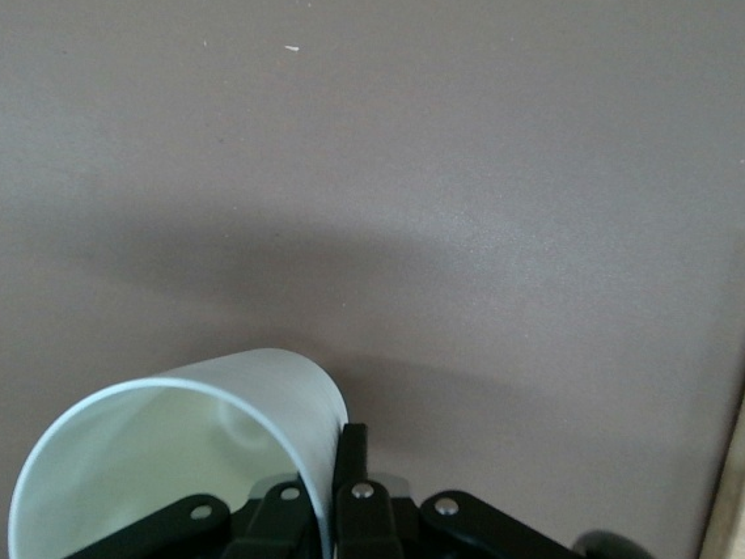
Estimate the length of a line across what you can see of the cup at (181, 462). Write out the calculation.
Actual size ≈ 7.7 cm
Opposite edges: (26, 464), (335, 461)
Size in the image = √((335 − 26)² + (464 − 461)²) = 309 px
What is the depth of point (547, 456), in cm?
21.7
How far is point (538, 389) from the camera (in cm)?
21.7
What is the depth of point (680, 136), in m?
0.21
